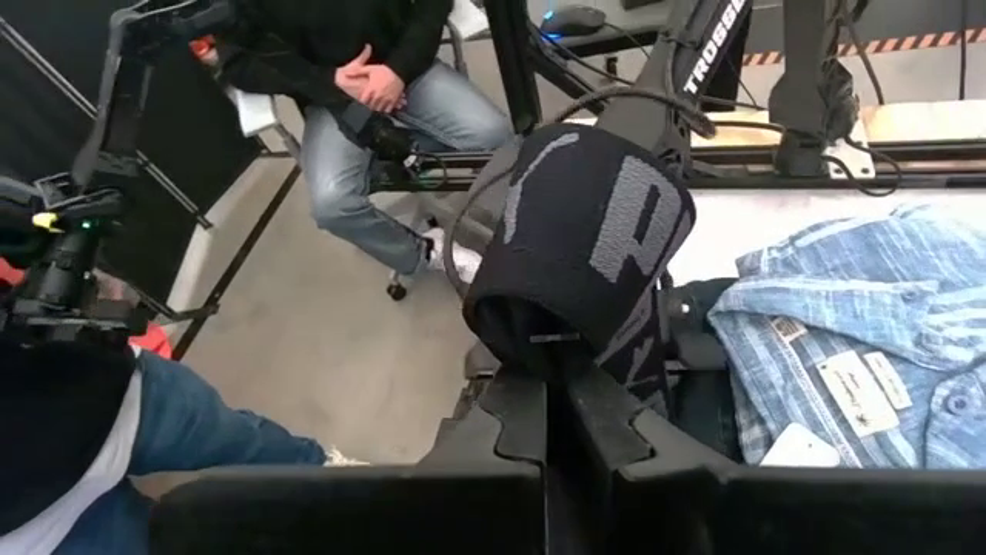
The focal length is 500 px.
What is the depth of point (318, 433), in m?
1.60
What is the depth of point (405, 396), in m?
1.61
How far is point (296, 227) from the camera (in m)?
2.28
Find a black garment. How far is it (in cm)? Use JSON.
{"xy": [293, 39], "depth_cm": 118.4}
